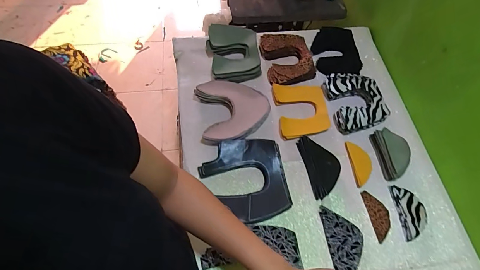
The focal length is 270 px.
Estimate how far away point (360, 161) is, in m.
0.630
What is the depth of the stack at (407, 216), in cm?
58.9
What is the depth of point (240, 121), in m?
0.645
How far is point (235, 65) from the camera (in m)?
0.723
